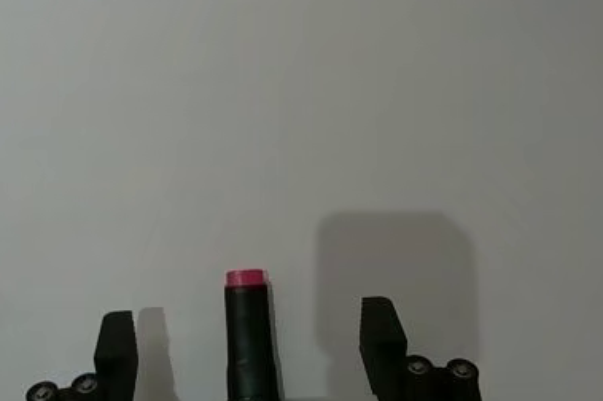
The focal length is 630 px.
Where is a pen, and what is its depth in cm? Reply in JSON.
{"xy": [247, 339], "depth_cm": 19.8}
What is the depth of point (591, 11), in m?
0.256
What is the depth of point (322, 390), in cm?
21.4
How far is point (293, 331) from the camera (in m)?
0.220
